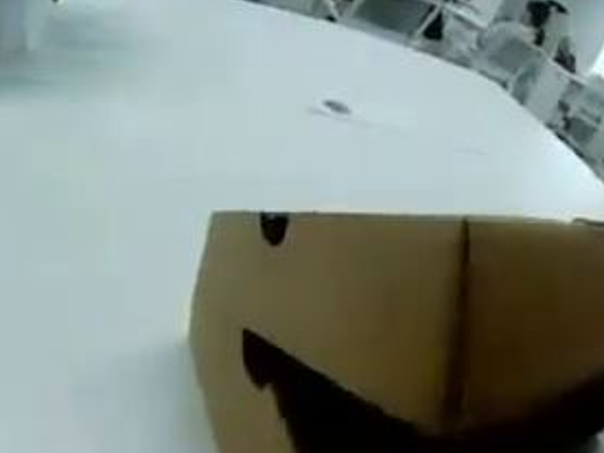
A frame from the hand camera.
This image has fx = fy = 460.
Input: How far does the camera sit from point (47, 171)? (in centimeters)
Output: 34.0
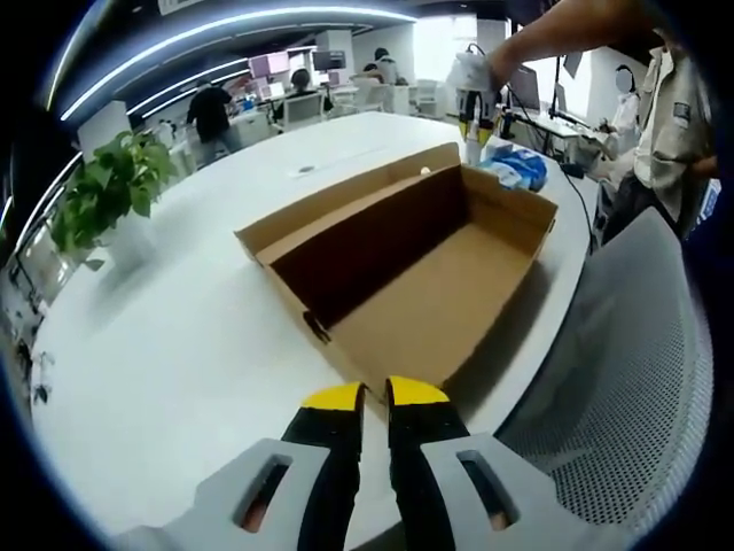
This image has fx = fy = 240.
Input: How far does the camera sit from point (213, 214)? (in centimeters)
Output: 45.1
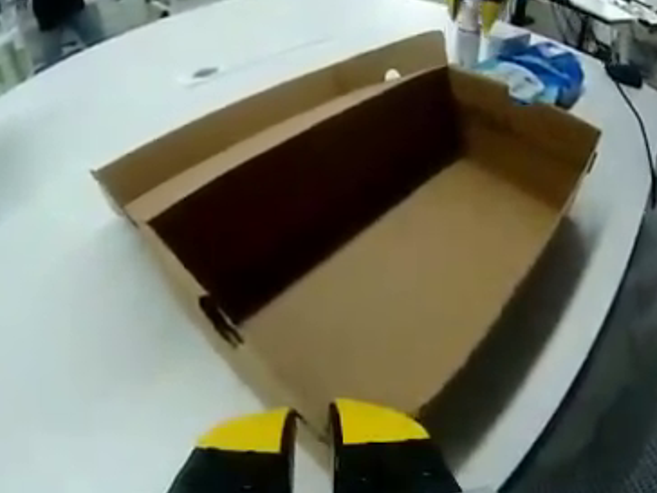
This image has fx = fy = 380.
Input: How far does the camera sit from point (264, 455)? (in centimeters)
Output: 8.2
